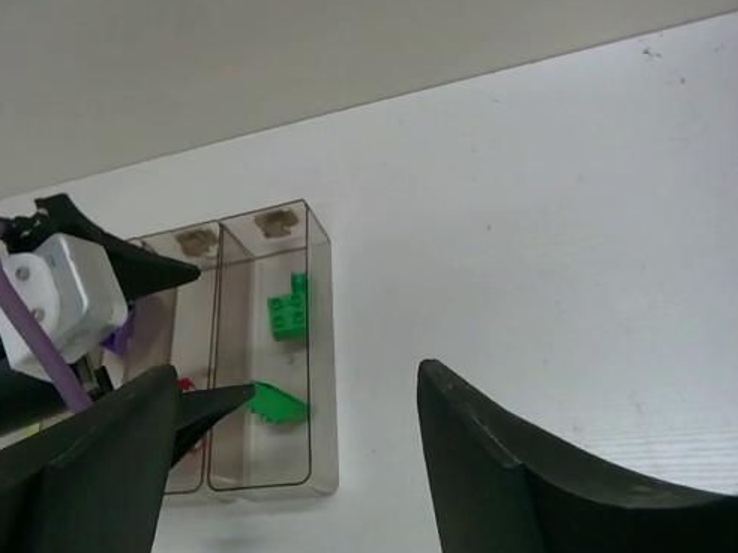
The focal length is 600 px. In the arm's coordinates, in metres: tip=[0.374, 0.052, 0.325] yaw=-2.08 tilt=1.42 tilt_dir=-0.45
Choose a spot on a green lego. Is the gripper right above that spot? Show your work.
Green lego: pixel (287, 309)
Spot straight below the gripper: (472, 543)
Error right in the picture ≈ -0.121 m
Error up in the picture ≈ 0.184 m
Picture right, in the arm's axes = (cos(yaw), sin(yaw)) = (cos(-2.08), sin(-2.08)) = (-0.487, -0.873)
Picture up, in the arm's axes = (-sin(yaw), cos(yaw)) = (0.873, -0.487)
Move = error right × picture right + error up × picture up = -0.121 × (-0.487, -0.873) + 0.184 × (0.873, -0.487) = (0.220, 0.016) m
Target = tip + move = (0.374, 0.052) + (0.220, 0.016) = (0.594, 0.068) m
Distance to move = √(0.220² + 0.016²) = 0.221 m
Lined up (within 0.02 m)? 0.221 ≥ 0.02, so no
